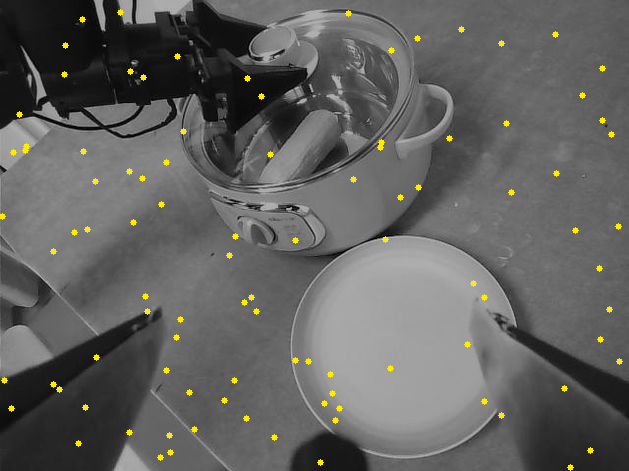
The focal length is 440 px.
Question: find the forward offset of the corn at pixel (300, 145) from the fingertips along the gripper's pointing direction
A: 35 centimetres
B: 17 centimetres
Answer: A: 35 centimetres

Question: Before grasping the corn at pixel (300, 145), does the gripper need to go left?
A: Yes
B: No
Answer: A: Yes

